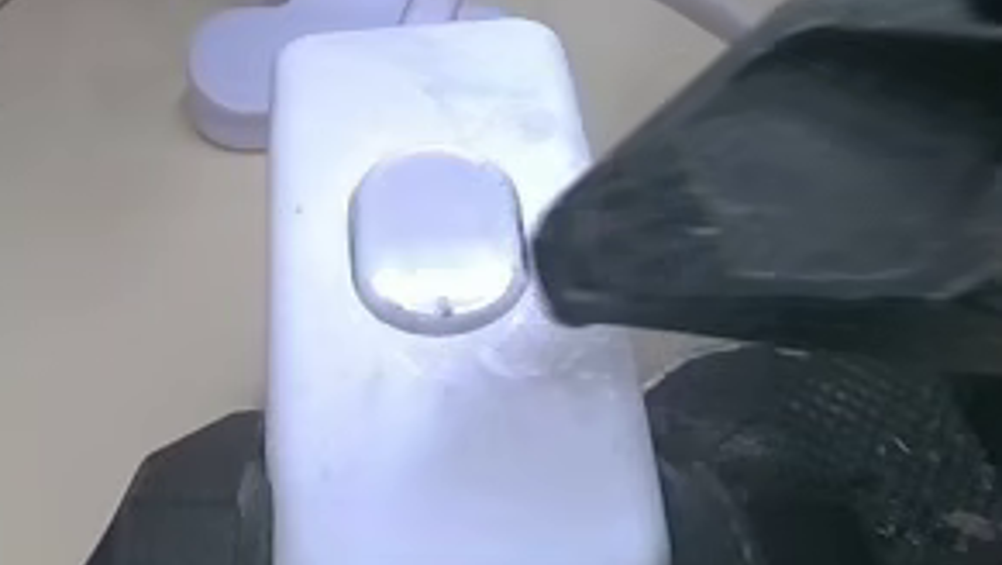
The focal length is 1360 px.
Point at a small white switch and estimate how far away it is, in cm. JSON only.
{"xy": [439, 222], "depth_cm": 8.9}
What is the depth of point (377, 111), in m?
0.10
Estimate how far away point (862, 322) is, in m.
0.08
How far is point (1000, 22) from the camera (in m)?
0.07
